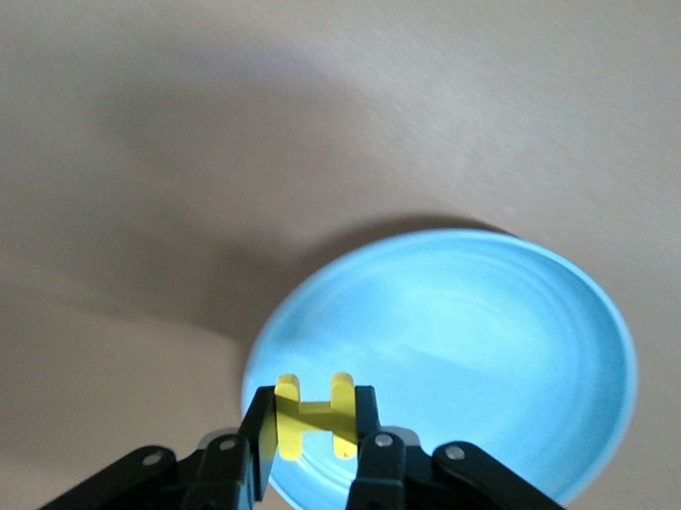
Q: I'd like the distance from the camera to the point at (176, 83).
A: 6.9 in.
Q: What's the range from the camera to the point at (54, 96)?
A: 6.9 in.
Q: What depth does the camera see the point at (411, 279) at?
A: 8.0 in.
Q: What is the distance between the camera and the point at (13, 292)?
A: 8.1 in.
